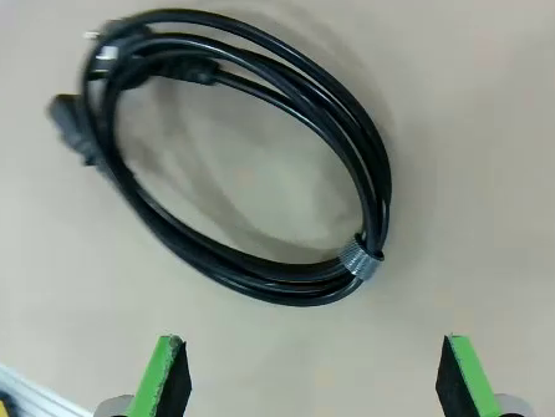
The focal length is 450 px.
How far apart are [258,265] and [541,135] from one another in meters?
0.151

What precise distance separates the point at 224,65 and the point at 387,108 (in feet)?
0.260

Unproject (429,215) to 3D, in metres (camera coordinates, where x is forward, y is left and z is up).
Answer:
(0.206, -0.072, -0.003)

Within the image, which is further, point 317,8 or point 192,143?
point 192,143

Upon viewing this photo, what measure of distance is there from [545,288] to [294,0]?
0.621ft

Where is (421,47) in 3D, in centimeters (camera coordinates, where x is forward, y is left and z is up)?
(19.0, -6.5, 7.4)

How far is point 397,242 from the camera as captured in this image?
213 mm

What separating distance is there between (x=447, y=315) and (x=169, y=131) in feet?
0.565

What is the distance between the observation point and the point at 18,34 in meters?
0.240

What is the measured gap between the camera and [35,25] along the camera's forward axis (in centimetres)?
23.6

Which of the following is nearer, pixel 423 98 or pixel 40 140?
pixel 423 98

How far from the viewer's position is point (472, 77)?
18.7 cm

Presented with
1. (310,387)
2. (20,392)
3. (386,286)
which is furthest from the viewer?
(20,392)

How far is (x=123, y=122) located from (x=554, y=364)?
0.273 metres

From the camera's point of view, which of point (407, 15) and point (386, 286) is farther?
point (386, 286)

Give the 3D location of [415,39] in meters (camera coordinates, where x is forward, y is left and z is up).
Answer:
(0.190, -0.062, 0.078)

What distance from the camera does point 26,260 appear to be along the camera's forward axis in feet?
0.905

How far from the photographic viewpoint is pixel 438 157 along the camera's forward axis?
19.9 cm

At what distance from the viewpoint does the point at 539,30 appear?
0.173 metres

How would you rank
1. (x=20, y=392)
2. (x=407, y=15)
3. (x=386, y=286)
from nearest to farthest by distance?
1. (x=407, y=15)
2. (x=386, y=286)
3. (x=20, y=392)

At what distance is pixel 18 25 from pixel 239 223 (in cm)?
19.5

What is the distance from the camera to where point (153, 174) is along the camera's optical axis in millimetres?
237

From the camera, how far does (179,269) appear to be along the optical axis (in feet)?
0.806
